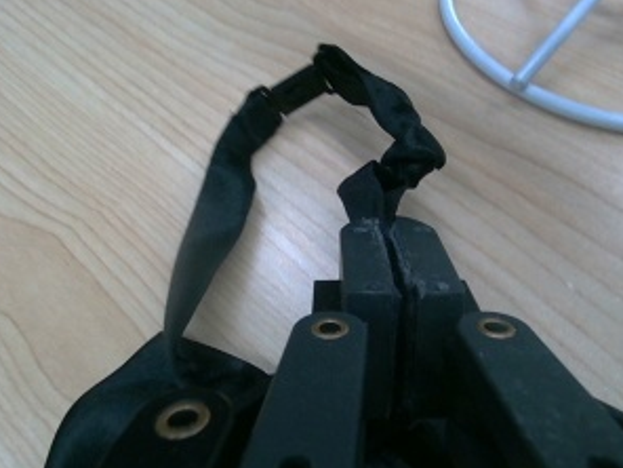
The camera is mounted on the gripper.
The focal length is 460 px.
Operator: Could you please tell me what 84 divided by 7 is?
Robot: It is 12.
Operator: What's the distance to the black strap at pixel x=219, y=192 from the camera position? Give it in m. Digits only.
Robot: 0.14
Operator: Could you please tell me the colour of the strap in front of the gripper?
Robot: The strap is black.
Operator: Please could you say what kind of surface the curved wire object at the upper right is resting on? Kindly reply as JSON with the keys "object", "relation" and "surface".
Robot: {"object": "curved wire object", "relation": "on", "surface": "wood-grain surface"}
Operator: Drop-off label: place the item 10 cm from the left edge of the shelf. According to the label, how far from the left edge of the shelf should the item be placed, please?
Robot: 10 cm
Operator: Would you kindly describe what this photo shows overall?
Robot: The photo looks down at a pale surface with a wood-grain pattern, seen from just behind a dark gripper. A looped strip of shiny dark fabric lies ahead of the gripper, with one end at its jaws. Part of a round wire object is visible at the upper right.
